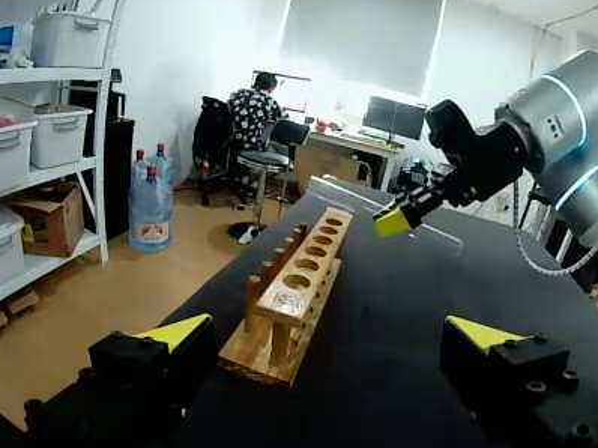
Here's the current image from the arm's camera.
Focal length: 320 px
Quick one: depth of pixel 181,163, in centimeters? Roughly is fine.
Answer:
265
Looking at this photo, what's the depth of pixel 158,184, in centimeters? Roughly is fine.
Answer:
164
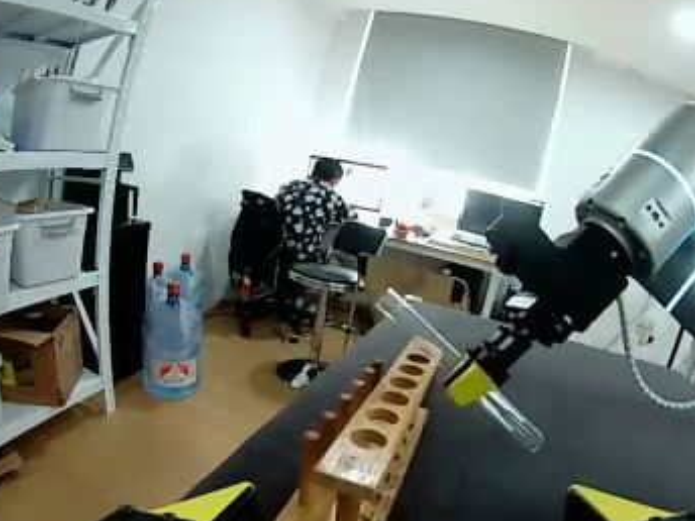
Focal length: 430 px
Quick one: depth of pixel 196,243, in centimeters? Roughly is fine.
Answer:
253
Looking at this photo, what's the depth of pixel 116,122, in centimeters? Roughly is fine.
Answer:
128
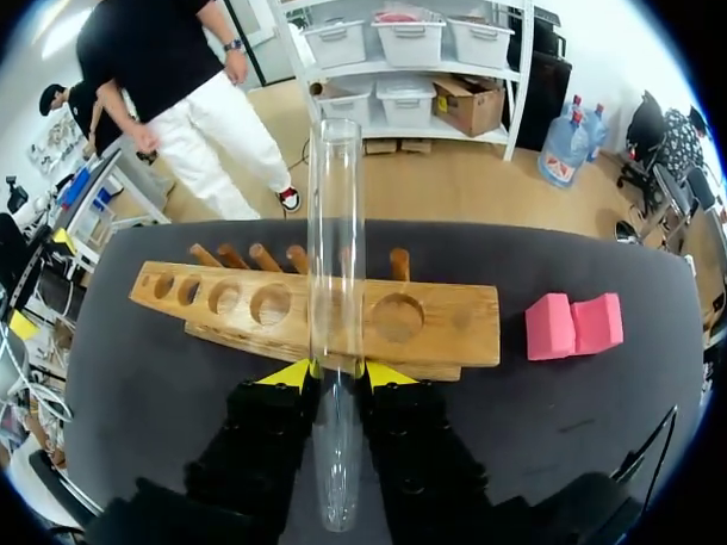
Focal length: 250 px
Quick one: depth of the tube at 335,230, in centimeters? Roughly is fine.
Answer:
11
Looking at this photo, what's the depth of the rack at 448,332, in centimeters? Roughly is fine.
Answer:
10
